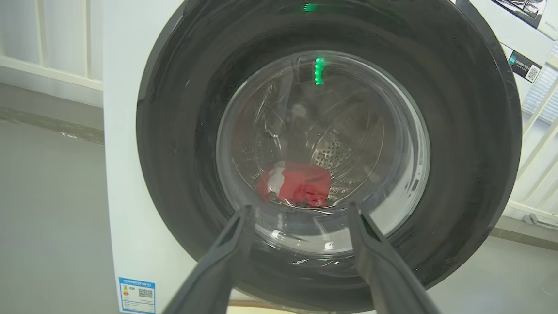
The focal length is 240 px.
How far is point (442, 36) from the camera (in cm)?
24.5
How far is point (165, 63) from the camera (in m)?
0.250
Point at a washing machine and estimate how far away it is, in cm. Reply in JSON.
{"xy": [240, 64], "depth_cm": 28.1}
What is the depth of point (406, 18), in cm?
24.3
